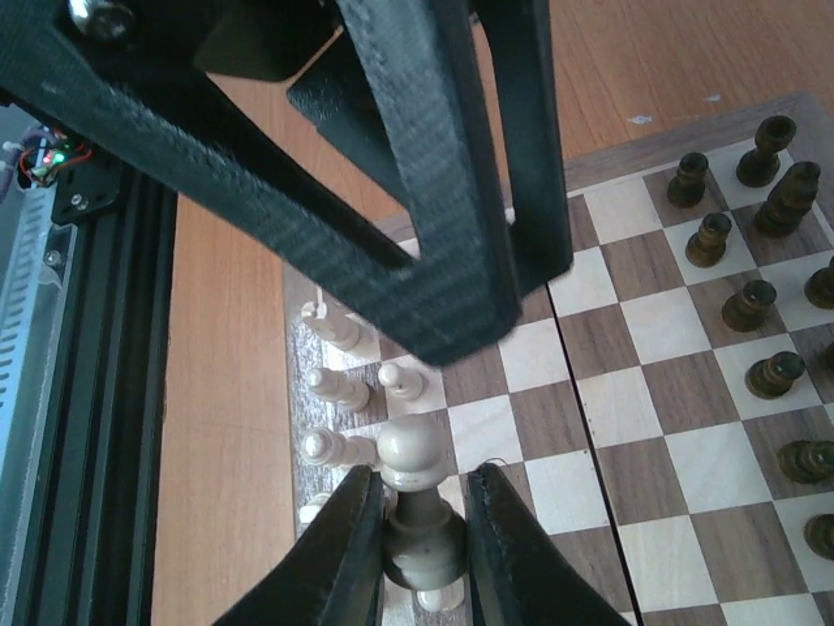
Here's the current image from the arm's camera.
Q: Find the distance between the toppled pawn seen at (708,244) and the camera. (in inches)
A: It's about 8.4 in away.
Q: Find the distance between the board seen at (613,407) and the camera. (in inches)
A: It's about 8.6 in away.
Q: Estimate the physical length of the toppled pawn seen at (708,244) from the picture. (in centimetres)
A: 2.6 cm or so.
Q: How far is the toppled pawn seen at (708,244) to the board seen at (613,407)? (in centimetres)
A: I get 7.9 cm.
